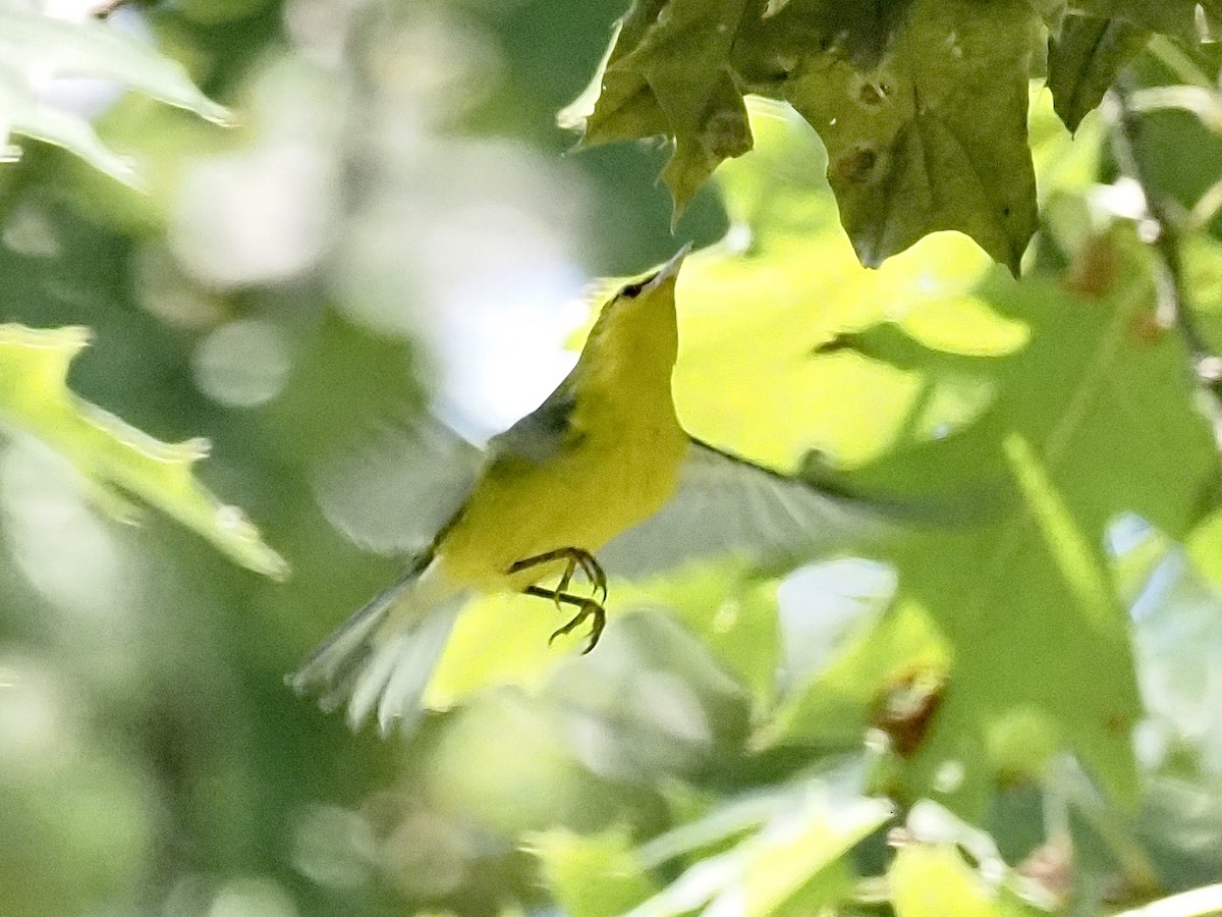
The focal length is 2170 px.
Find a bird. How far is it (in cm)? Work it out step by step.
Pixel: (569, 513)
Edges: (291, 684), (697, 439)
Span in the image = √((697 - 291)² + (684 - 439)²) = 474 px
Physical span ≈ 9.3 cm
Depth = focal length × physical span / span in the image = 2170 × 9.3 / 474 = 42.6 cm
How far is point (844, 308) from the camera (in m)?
0.447
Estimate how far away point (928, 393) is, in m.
0.462
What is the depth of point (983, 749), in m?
0.445
